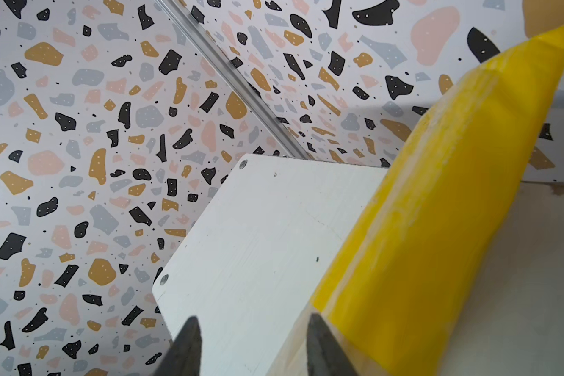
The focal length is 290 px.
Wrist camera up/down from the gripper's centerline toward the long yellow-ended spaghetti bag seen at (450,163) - Up
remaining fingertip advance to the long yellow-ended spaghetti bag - 50 millimeters
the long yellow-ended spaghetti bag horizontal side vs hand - Right
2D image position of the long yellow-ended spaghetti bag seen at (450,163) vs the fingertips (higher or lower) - Higher
